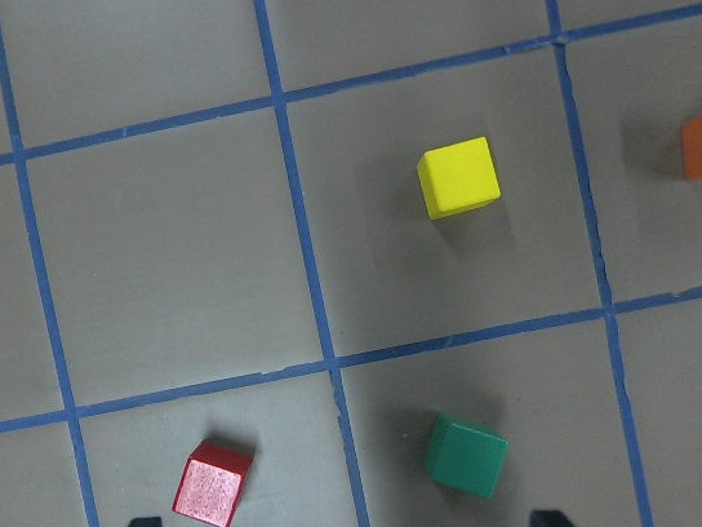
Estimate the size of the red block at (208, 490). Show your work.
Real size ≈ 6.1 cm
Edge pixels: (199, 520), (223, 449)
Apparent size = √((223 - 199)² + (520 - 449)²) = 75 px
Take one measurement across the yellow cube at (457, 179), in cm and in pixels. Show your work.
Real size ≈ 5.1 cm
Edge pixels: (449, 146), (466, 210)
Apparent size = √((466 - 449)² + (210 - 146)²) = 66 px
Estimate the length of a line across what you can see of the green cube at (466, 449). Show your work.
Real size ≈ 5.3 cm
Edge pixels: (454, 487), (475, 424)
Apparent size = √((475 - 454)² + (487 - 424)²) = 66 px
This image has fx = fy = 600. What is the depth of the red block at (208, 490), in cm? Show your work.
Distance from the camera = focal length · real size / apparent size = 600 · 6.1 / 75 = 48.8 cm
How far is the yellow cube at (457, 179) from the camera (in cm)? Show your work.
Distance from the camera = focal length · real size / apparent size = 600 · 5.1 / 66 = 46.4 cm
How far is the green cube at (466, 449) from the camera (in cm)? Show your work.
Distance from the camera = focal length · real size / apparent size = 600 · 5.3 / 66 = 48.2 cm
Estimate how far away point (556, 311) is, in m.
0.516
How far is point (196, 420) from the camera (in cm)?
53.8
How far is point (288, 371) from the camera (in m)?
0.531
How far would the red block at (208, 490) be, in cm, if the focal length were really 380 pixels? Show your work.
Distance from the camera = focal length · real size / apparent size = 380 · 6.1 / 75 = 30.9 cm
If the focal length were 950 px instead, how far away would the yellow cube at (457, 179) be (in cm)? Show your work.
Distance from the camera = focal length · real size / apparent size = 950 · 5.1 / 66 = 73.4 cm
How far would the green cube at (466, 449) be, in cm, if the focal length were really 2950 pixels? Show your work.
Distance from the camera = focal length · real size / apparent size = 2950 · 5.3 / 66 = 236.9 cm
